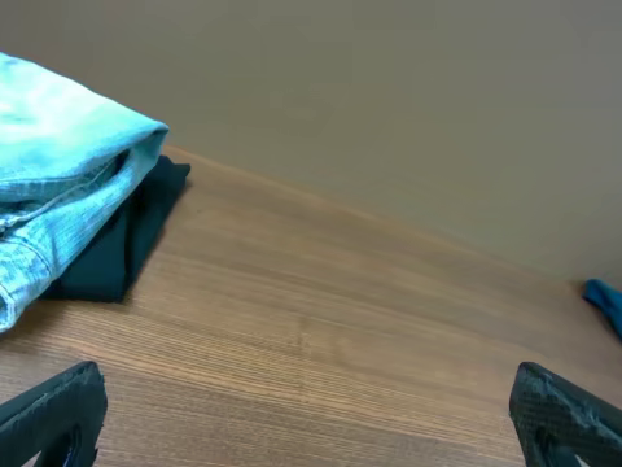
The lateral move that lines the hand up with the blue garment located at 27,155 is 21.3 centimeters left.
To reach the black garment located at 96,279, the hand has to go left.
The forward offset of the blue garment located at 27,155 from the gripper's fingertips along the tool axis is 23.6 centimeters.
